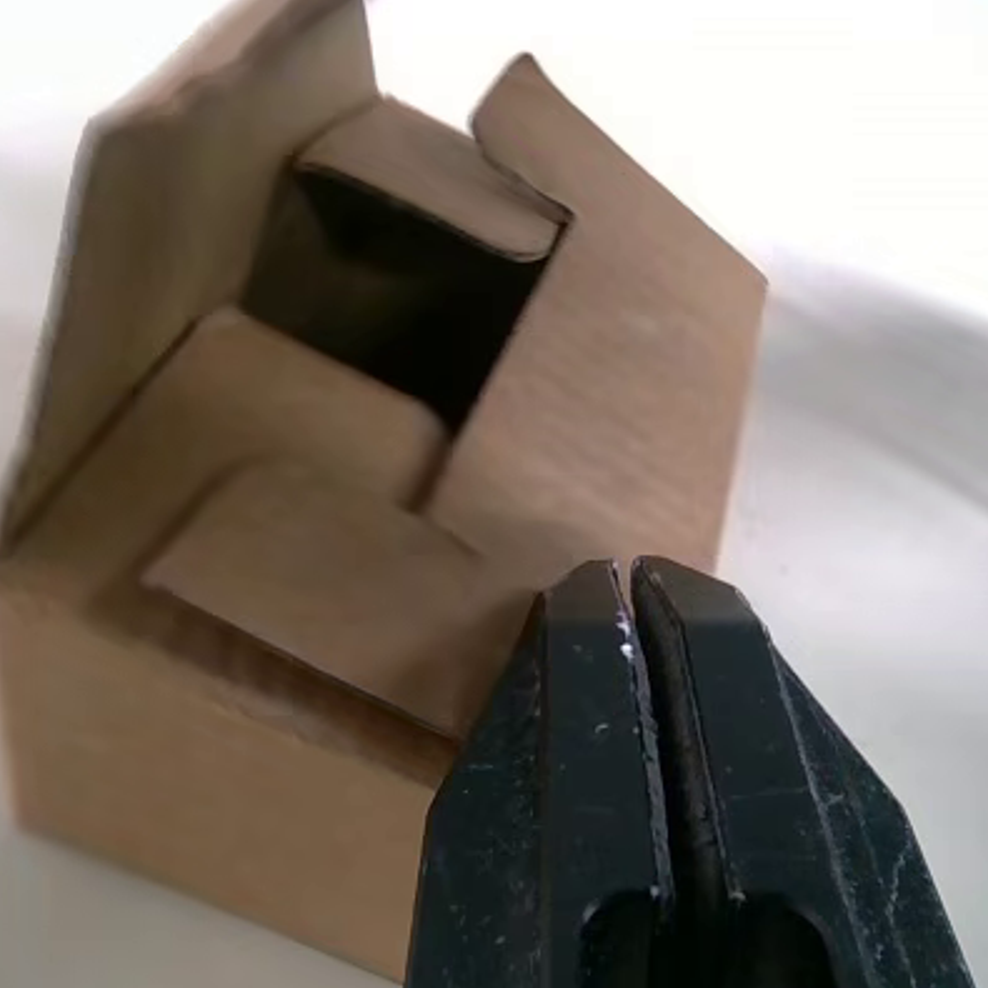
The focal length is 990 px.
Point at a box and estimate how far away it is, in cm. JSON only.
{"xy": [208, 529], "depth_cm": 9.0}
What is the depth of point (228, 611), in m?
0.09
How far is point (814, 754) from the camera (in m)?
0.07
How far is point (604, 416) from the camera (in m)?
0.12
